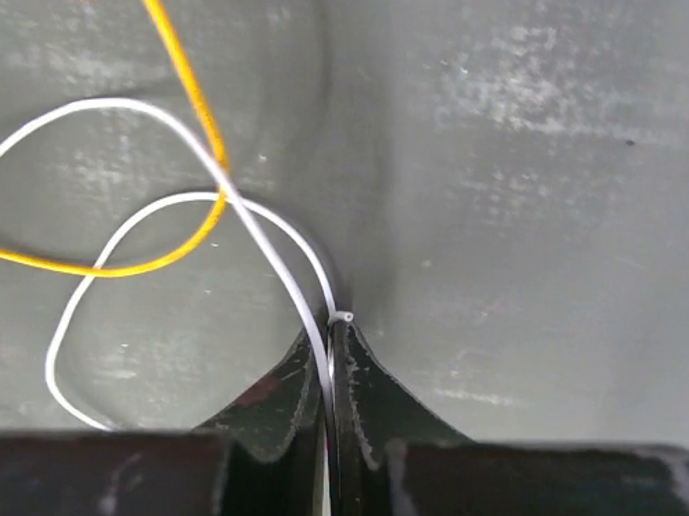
<question>From this vantage point, how far off is point x=442, y=192?</question>
<answer>Estimated at 13.1 centimetres.</answer>
<question>Which is closest to the camera between point x=455, y=495 and point x=219, y=179?</question>
<answer>Pretty sure it's point x=455, y=495.</answer>
<question>What is the depth value of point x=406, y=56?</question>
<answer>11.6 centimetres.</answer>
<question>quick q: point x=368, y=46 under 20 centimetres from the cam? Write 1 for yes and 0 for no.</question>
<answer>1</answer>
<question>How far from the camera would you say point x=648, y=209 is?</question>
<answer>It's 13.0 centimetres away.</answer>
<question>Say the depth of point x=359, y=83.</question>
<answer>Estimated at 12.0 centimetres.</answer>
<question>How far do you reckon point x=359, y=83 is from point x=455, y=495?</question>
<answer>It's about 10.3 centimetres.</answer>
<question>Could you tell me how far apart point x=368, y=46 and point x=442, y=192 really are?</question>
<answer>3.8 centimetres or so.</answer>
